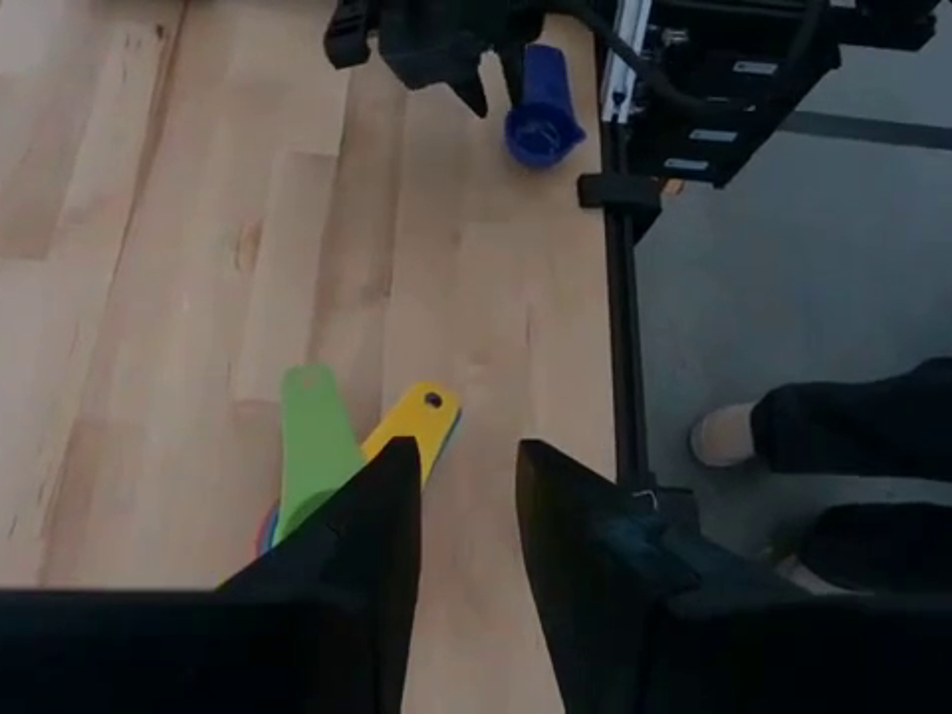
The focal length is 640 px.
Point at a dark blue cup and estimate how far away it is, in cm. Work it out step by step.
Pixel: (544, 131)
Edges: (508, 114), (570, 98)
Apparent size = sqrt((570 - 508)^2 + (114 - 98)^2) = 64 px
Real size ≈ 4.9 cm
Depth = focal length * real size / apparent size = 640 * 4.9 / 64 = 49.0 cm
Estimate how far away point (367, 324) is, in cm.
42.7
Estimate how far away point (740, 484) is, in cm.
123.0
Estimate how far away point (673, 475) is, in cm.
122.7
